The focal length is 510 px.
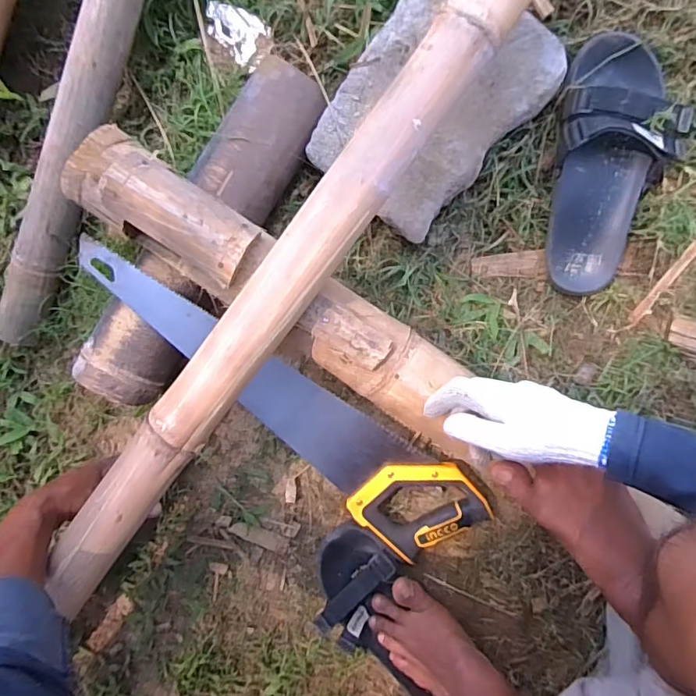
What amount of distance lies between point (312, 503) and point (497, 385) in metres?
0.327

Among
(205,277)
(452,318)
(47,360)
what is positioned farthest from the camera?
(47,360)

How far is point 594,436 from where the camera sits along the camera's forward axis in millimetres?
429

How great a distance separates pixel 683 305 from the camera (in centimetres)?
61.6

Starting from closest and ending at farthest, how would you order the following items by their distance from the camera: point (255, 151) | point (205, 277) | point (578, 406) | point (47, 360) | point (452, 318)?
point (578, 406) < point (205, 277) < point (255, 151) < point (452, 318) < point (47, 360)

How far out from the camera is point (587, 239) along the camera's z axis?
609 millimetres

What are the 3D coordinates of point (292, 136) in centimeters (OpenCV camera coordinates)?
(-6.5, -24.8, 59.7)

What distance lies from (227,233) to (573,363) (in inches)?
17.76

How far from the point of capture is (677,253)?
0.607m

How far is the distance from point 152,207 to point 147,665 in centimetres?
65.2

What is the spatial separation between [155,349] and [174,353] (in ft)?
0.070

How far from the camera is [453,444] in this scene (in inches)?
21.32

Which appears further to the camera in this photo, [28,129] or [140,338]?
[28,129]

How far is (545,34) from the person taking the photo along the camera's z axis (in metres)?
0.526

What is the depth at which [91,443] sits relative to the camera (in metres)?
0.729

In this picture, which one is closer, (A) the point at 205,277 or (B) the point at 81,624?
(A) the point at 205,277

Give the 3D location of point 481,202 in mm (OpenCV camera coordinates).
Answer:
(165, -179, 628)

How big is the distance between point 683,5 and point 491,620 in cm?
74.6

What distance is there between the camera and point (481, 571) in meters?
0.663

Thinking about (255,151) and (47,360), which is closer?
(255,151)

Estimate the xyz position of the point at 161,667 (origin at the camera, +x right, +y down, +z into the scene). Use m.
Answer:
(-0.265, 0.454, 0.725)

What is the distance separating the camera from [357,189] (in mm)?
450

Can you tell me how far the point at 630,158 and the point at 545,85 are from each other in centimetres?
13.5
